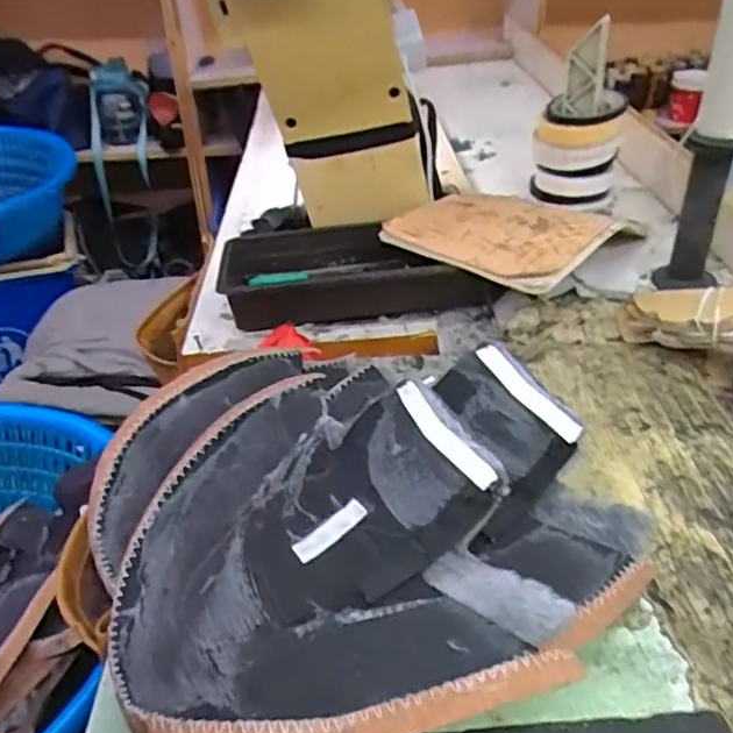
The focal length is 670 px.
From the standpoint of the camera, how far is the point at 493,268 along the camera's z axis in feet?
2.015

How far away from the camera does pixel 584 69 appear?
2.396ft

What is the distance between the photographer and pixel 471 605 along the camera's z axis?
0.346 m

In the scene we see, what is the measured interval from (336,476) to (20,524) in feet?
1.661

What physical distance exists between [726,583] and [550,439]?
13.3 cm

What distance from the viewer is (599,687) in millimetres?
352

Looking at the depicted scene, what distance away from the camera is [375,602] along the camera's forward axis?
0.344m

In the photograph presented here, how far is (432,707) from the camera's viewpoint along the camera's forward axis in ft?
0.974

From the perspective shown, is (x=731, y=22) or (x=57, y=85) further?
(x=57, y=85)

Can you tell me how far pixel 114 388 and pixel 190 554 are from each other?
2.412 ft

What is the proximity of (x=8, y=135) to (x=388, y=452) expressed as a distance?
5.778 feet

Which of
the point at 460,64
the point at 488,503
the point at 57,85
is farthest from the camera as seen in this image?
the point at 57,85

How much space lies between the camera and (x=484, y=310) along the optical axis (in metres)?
0.649

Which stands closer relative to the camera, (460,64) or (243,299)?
(243,299)

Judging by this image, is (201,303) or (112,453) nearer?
(112,453)

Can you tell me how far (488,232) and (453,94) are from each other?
0.721 m

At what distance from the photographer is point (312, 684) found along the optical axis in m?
0.311

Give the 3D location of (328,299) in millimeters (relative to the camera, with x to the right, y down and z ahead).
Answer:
(-36, -64, 636)

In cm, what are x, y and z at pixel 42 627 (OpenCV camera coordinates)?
(-29.1, 23.4, 59.9)

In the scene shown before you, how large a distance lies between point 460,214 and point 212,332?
278 millimetres

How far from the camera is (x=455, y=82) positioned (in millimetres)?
1296

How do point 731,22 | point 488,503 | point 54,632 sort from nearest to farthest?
point 488,503 < point 731,22 < point 54,632

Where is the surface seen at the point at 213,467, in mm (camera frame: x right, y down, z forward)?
(-94, 62, 410)
